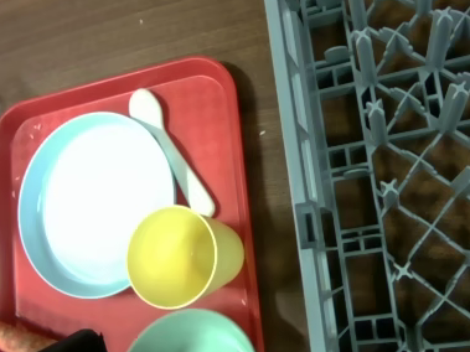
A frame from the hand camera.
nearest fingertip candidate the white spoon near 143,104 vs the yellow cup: The yellow cup.
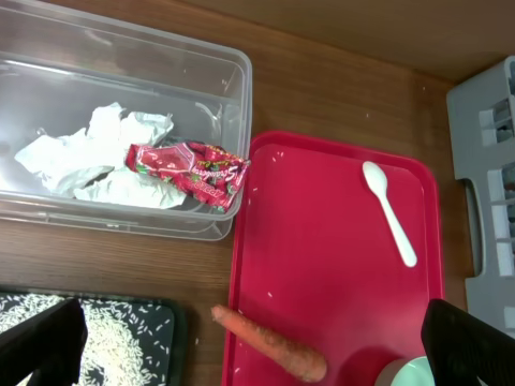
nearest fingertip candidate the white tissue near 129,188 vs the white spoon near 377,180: The white tissue.
